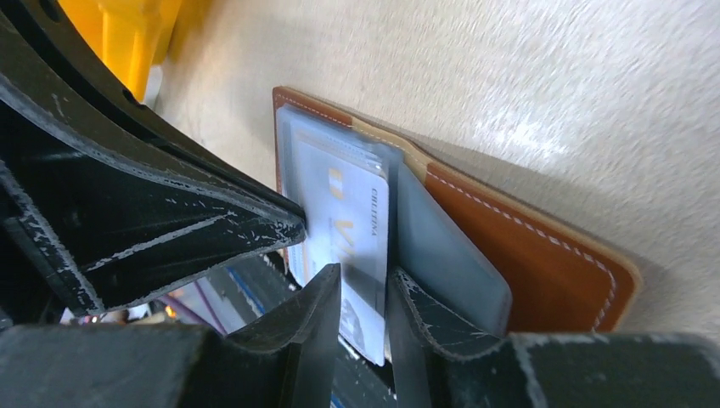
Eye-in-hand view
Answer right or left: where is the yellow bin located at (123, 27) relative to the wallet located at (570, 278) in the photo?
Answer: Left.
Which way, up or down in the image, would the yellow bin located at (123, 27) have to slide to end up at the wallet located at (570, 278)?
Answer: Down.
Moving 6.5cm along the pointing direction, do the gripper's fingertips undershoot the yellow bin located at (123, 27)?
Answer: Yes.
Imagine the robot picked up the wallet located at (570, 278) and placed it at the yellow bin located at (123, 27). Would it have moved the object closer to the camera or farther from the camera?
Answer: Farther.
